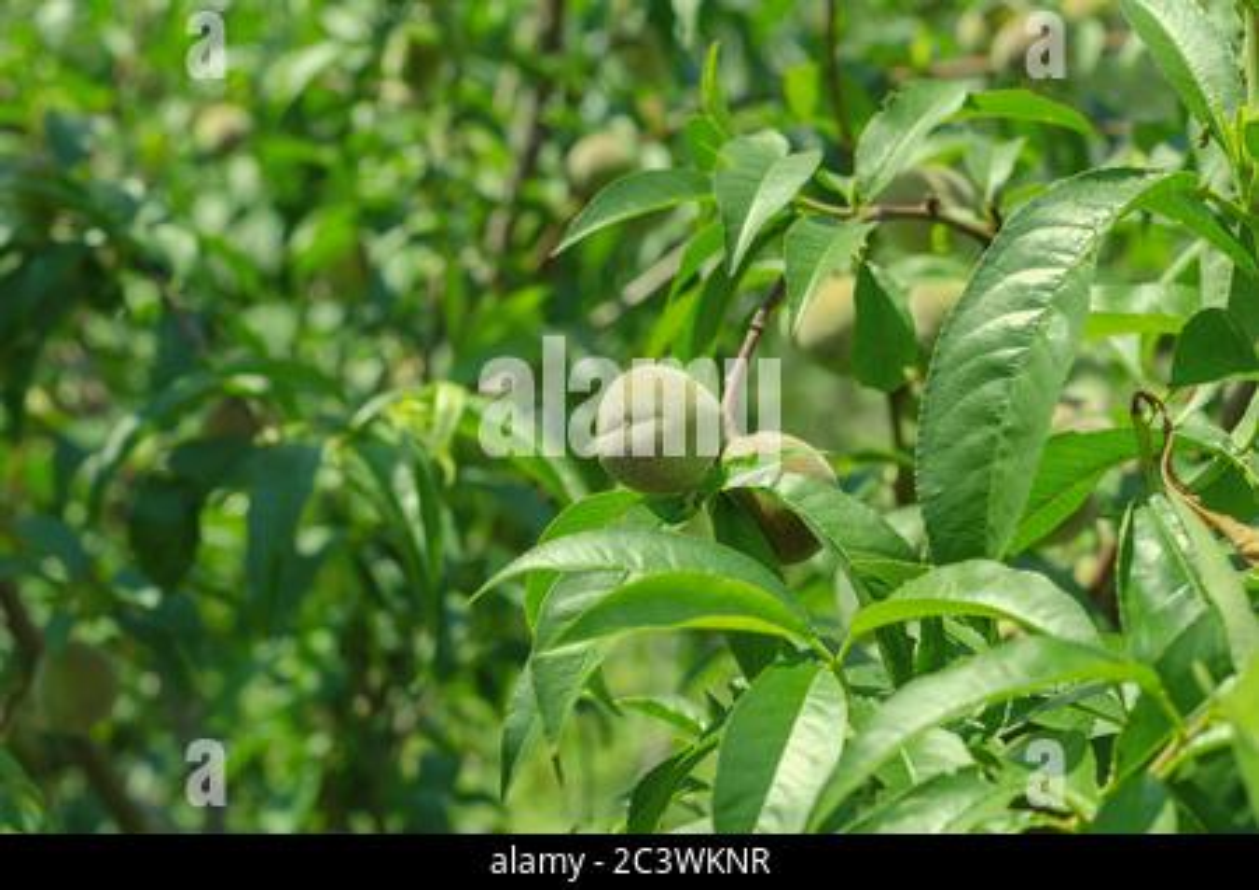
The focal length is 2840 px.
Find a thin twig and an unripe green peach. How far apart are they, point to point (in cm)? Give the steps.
Thin twig: pixel (907, 216), depth ≈ 91.3 cm
Unripe green peach: pixel (658, 429), depth ≈ 79.4 cm
Offset across the image ≈ 10.7 cm
Depth offset = 91.3 − 79.4 = 11.9 cm
Straight-line distance = √(offset across the image² + depth offset²) = √(10.7² + 11.9²) = 16.0 cm
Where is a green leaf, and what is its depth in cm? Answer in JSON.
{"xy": [1011, 362], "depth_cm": 71.2}
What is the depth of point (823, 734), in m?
0.685
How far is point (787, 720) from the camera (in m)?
0.690
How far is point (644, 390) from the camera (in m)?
0.815
